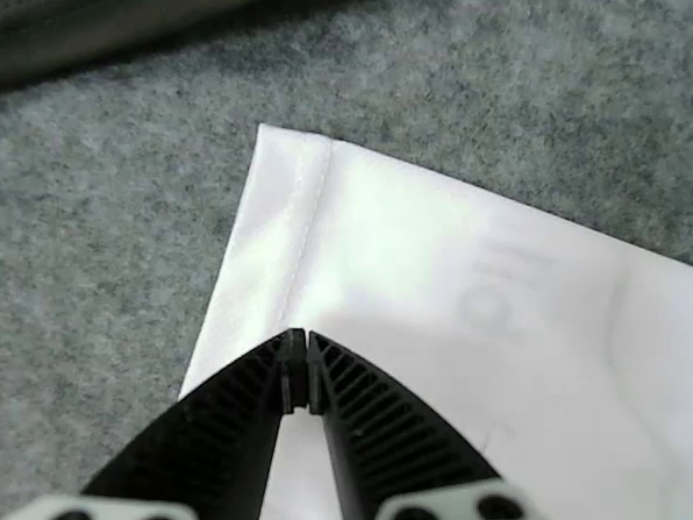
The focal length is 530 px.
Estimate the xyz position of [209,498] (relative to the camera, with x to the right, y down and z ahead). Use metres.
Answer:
(-0.020, 0.036, 0.079)

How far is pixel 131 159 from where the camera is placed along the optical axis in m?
0.138

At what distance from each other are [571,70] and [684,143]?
0.036 metres

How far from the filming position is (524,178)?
0.143m

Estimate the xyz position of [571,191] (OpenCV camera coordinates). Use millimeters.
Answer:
(60, -18, 144)

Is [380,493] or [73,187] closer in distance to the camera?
[380,493]

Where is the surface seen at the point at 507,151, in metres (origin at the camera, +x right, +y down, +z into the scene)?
(0.043, -0.029, 0.143)

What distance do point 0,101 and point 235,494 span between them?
0.393 feet

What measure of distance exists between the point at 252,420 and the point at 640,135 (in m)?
0.124

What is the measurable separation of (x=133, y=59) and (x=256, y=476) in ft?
0.355

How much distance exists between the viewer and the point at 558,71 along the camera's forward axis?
14.4 cm

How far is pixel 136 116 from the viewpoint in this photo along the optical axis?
137 millimetres

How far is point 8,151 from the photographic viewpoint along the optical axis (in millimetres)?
136

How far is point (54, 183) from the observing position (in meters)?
0.137

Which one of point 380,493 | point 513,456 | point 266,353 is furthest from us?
point 513,456

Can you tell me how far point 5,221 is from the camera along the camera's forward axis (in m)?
0.136

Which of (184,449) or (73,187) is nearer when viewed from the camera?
(184,449)

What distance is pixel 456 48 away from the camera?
14.2cm

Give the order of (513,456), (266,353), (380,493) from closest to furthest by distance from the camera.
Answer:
(380,493), (266,353), (513,456)

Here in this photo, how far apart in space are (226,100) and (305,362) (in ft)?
0.237

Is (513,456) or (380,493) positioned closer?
(380,493)

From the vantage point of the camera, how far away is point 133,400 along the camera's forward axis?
0.453 ft

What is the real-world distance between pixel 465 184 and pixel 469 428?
64 mm
